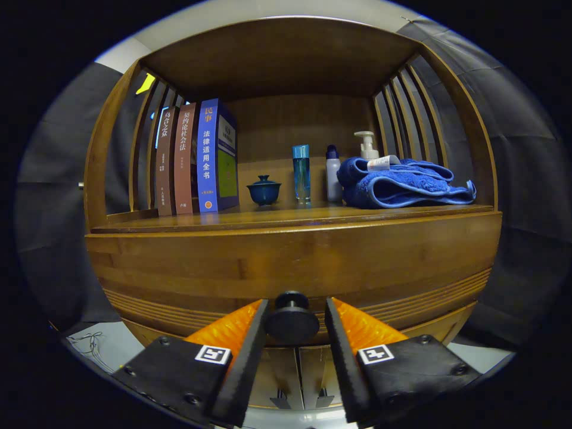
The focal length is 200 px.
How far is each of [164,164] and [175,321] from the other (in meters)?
0.314

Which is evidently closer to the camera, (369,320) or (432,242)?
(369,320)

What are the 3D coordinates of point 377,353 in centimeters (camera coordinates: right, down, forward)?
(3.8, 6.8, 5.6)

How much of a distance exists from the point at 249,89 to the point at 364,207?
47.6 cm

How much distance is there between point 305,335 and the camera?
11.2 centimetres

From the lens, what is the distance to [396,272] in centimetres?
15.9

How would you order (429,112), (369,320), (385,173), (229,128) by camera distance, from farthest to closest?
(229,128) > (429,112) > (385,173) > (369,320)

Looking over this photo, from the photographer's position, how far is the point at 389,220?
0.523 ft

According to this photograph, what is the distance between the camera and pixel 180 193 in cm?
33.8

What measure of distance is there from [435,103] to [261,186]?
0.952 meters

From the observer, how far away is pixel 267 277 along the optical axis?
0.521 ft

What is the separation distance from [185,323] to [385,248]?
0.747 ft

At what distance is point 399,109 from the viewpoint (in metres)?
0.328

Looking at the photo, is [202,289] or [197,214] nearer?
[202,289]

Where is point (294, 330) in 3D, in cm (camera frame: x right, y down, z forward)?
(0.4, 9.2, 11.3)

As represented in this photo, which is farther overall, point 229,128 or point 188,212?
point 229,128

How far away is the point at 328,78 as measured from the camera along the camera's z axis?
0.371 metres

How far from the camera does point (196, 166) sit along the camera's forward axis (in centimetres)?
34.9

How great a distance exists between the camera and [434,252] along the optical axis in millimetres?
155

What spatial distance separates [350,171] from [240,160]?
0.339m

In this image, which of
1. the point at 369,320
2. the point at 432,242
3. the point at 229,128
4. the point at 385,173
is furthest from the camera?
the point at 229,128

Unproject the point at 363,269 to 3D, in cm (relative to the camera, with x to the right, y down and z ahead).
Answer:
(6.9, 5.6, 15.9)

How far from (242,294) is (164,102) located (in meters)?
0.461
